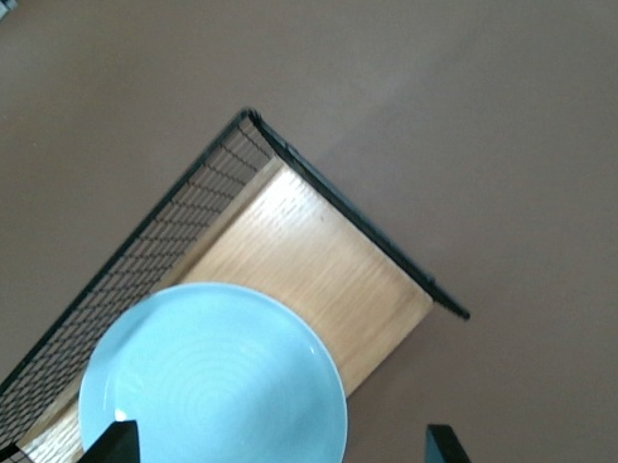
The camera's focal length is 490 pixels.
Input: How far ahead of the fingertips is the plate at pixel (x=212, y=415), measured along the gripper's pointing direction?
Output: I'd say 0.168 m.
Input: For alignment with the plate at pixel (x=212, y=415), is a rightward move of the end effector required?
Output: no
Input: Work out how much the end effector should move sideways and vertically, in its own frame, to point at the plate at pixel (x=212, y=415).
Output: You'd move 0.062 m left and 0.069 m down.
